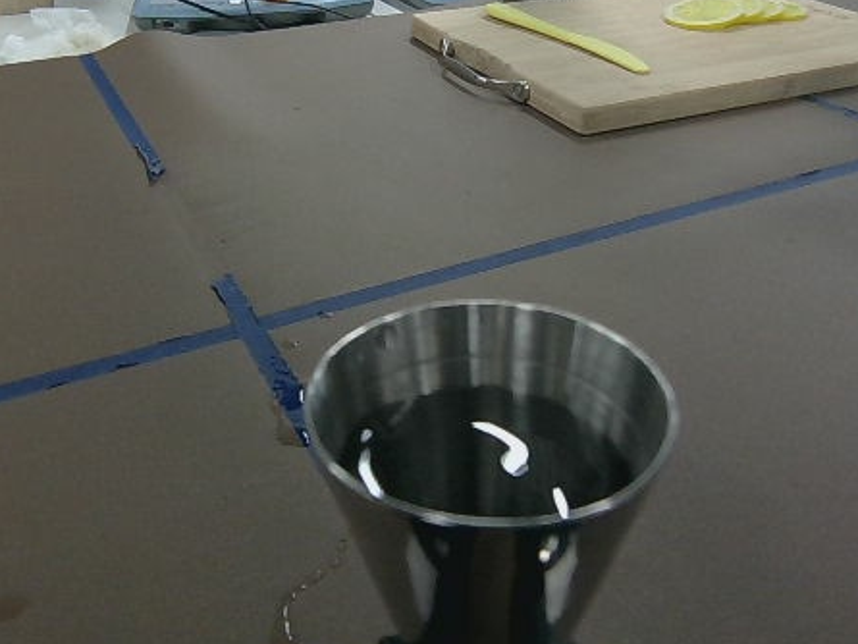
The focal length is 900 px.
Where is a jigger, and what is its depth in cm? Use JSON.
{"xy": [492, 434], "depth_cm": 19.8}
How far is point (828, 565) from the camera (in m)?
0.24
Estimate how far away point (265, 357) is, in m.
0.33
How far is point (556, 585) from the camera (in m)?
0.16
